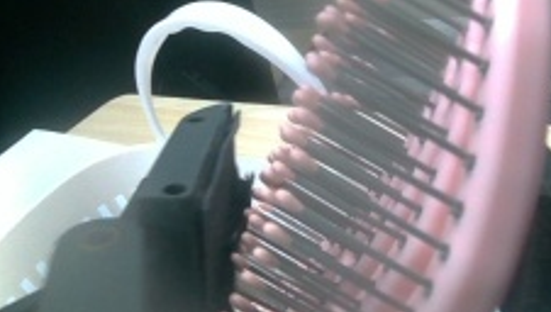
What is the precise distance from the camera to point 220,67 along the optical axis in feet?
4.676

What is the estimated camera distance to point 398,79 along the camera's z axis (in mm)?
70

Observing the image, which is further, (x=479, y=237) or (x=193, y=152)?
(x=193, y=152)

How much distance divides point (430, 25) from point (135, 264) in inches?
1.88

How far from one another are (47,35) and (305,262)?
149.0cm

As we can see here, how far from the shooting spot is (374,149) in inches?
2.85

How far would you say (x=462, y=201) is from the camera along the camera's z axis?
0.065 m

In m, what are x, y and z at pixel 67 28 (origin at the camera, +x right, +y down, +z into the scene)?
(-0.564, -0.348, 1.433)

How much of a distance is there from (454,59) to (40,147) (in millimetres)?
511

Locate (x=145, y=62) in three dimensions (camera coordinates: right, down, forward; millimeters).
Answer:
(-44, -32, 180)

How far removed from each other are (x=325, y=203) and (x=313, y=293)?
0.51 inches

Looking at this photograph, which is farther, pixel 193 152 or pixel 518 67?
pixel 193 152

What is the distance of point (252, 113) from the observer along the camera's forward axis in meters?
0.472

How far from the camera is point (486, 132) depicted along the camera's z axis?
0.205ft

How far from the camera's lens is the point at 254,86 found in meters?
1.414

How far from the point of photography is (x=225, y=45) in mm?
1370

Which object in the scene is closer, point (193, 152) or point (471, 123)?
point (471, 123)

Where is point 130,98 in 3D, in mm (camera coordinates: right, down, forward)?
(-160, -64, 593)

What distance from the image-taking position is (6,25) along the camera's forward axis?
4.308ft

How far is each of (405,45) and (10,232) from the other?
178 mm

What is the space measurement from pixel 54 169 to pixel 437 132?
449 millimetres
